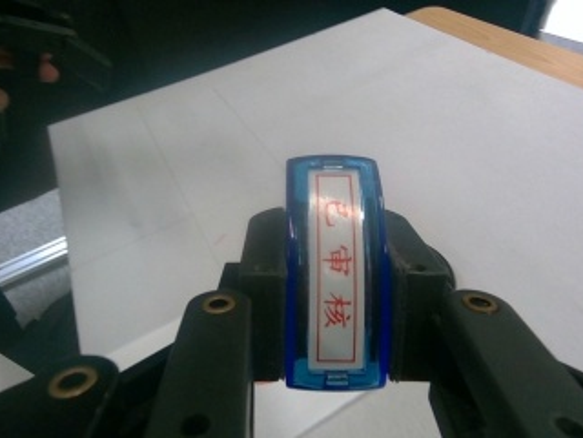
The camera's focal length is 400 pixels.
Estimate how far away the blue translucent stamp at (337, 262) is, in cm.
9.1
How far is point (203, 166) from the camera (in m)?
0.39
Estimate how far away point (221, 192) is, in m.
0.36
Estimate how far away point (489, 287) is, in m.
0.26
